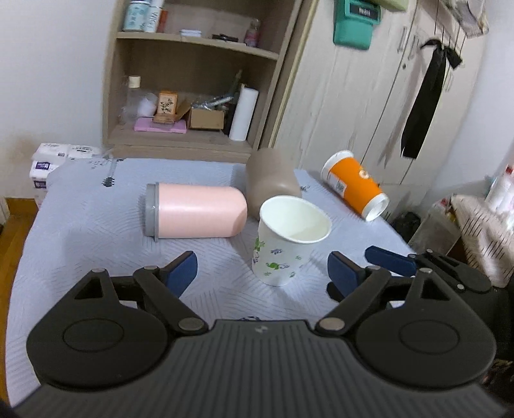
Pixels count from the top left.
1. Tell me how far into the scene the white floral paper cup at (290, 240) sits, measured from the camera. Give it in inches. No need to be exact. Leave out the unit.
8
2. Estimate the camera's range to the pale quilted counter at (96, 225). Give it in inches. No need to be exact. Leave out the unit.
9
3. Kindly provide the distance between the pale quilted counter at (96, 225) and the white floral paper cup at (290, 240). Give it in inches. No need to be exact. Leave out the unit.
9
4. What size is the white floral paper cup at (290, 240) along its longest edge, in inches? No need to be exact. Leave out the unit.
4
